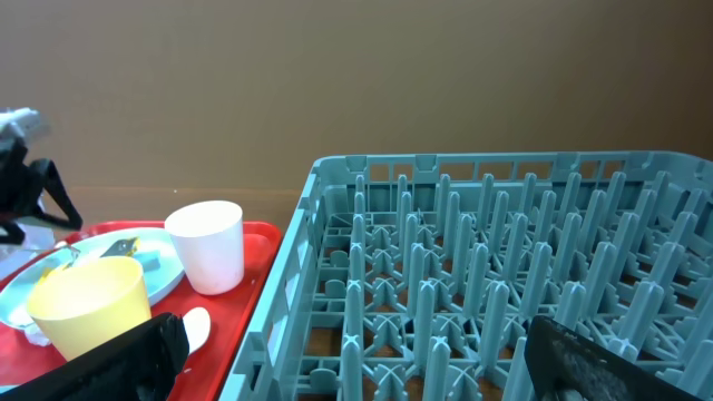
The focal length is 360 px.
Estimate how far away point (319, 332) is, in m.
0.340
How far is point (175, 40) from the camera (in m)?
0.575
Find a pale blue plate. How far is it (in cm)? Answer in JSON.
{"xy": [157, 256], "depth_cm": 42.0}
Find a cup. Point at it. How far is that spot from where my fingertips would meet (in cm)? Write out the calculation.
Where the fingertips would meet: at (352, 331), depth ≈ 9.5 cm
Cup: at (204, 226), depth ≈ 37.2 cm
Forward = object depth − fingertip depth = 37.2 − 9.5 = 27.7 cm
Right of the fingertips ≈ -15.3 cm
Down from the fingertips ≈ -0.6 cm
Straight-line distance = √(forward² + right² + down²) = √(27.7² + (-15.3)² + (-0.6)²) = 31.7 cm
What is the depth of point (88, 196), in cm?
64.9
